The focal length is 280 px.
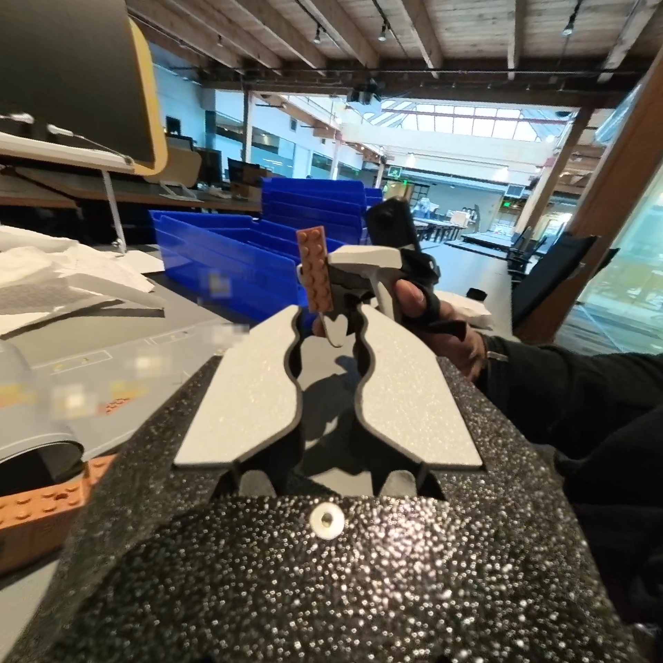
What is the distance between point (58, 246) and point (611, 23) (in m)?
5.763

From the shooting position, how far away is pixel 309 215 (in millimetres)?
713

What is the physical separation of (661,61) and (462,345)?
168.5cm

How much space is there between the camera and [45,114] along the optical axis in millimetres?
393

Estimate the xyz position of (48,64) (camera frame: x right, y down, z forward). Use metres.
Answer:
(-0.394, -0.371, 0.387)

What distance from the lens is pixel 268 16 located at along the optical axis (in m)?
4.333

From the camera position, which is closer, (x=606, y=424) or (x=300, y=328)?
(x=300, y=328)

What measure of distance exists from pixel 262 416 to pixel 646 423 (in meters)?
0.279

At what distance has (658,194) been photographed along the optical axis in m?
3.450

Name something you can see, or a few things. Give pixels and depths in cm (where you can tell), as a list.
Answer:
- long reddish-brown studded lego plate (315, 272): 16.3 cm
- orange-brown studded lego assembly (39, 502): 12.6 cm
- curled grey instruction booklet (46, 416)
- grey table (200, 309)

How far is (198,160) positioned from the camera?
1801 millimetres

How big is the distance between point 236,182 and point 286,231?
104.22 inches

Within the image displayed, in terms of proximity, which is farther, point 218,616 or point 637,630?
point 637,630

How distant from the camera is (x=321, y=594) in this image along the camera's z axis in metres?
0.041

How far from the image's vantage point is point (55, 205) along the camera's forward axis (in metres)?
1.240

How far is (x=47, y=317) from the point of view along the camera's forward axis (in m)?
0.289

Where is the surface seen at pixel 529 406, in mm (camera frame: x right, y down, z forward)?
(176, 67, 248)

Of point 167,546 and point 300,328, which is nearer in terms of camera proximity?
point 167,546
